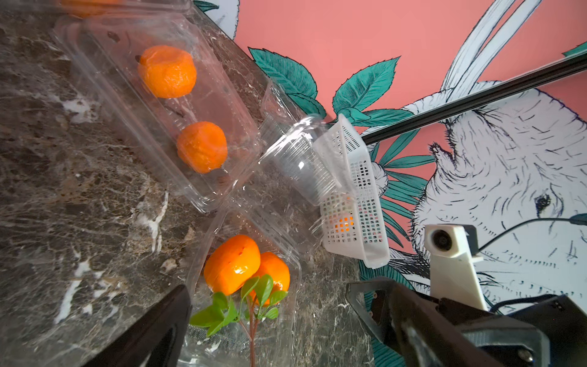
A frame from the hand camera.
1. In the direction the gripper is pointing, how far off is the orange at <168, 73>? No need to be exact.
0.17 metres
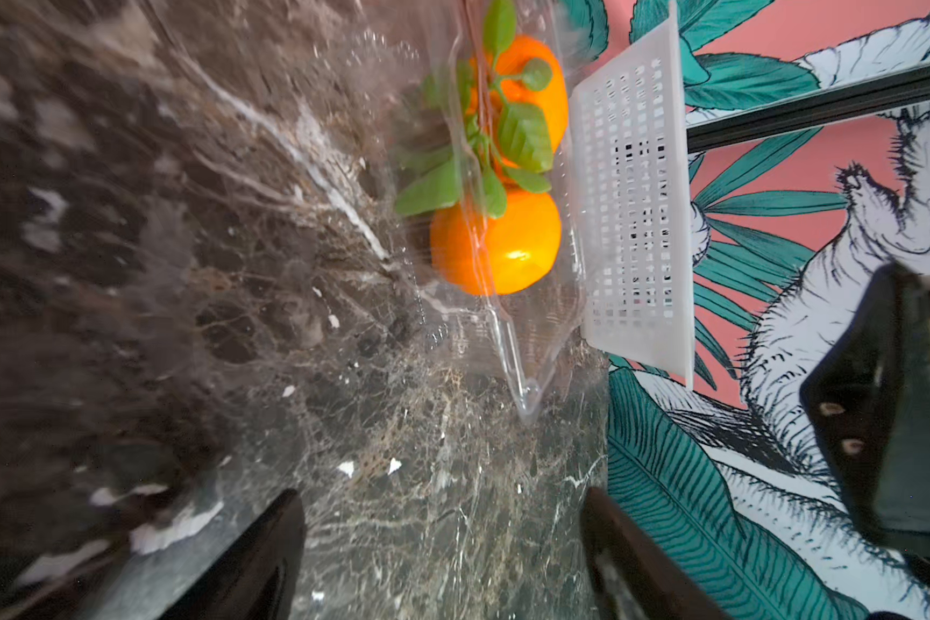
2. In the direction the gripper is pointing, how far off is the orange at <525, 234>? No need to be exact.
0.09 metres
